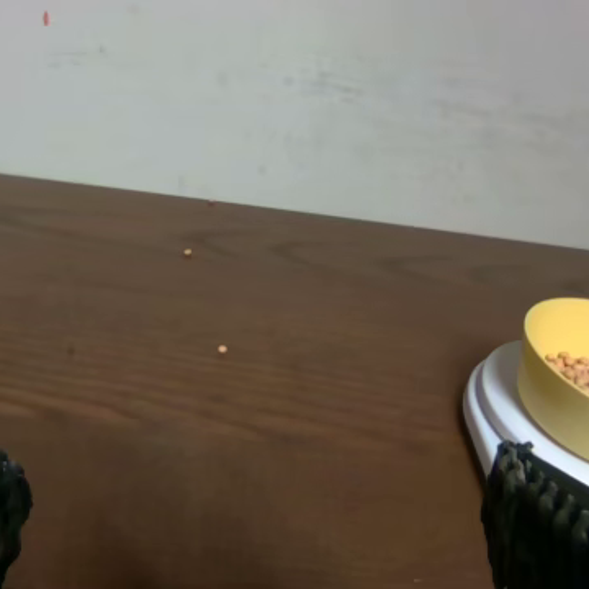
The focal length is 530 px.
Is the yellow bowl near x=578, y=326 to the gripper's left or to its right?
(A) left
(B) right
B
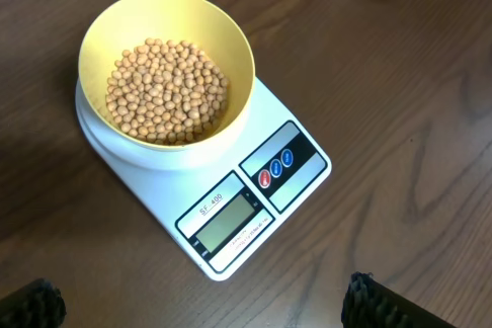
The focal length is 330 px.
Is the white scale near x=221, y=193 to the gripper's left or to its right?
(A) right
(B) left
A
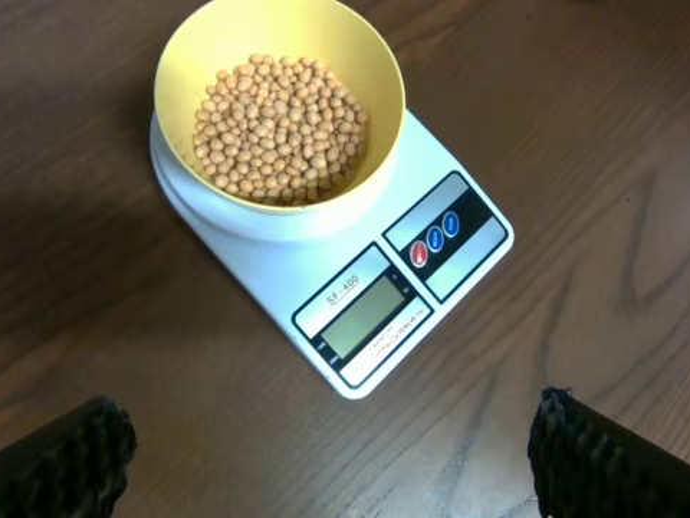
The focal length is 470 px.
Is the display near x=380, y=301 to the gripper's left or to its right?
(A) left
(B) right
B
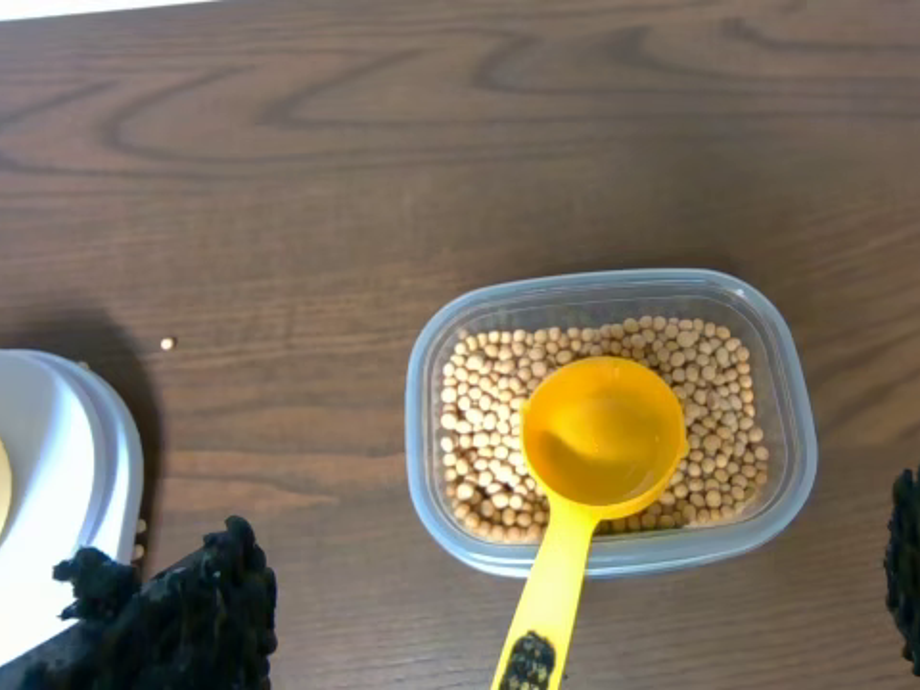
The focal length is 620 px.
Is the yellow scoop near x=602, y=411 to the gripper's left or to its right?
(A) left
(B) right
B
